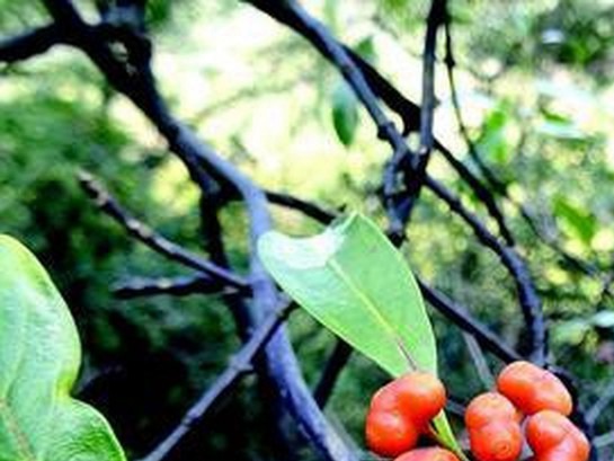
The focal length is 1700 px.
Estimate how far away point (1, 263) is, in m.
0.175
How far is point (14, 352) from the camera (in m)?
0.173
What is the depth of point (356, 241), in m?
0.200
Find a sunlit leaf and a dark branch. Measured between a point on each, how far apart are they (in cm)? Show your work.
Sunlit leaf: at (357, 291), depth: about 19.9 cm
Dark branch: at (217, 389), depth: about 21.1 cm
Offset across the image: about 2.1 cm
Depth offset = 21.1 - 19.9 = 1.2 cm
Total distance = sqrt(offset across the image^2 + depth offset^2) = sqrt(2.1^2 + 1.2^2) = 2.4 cm
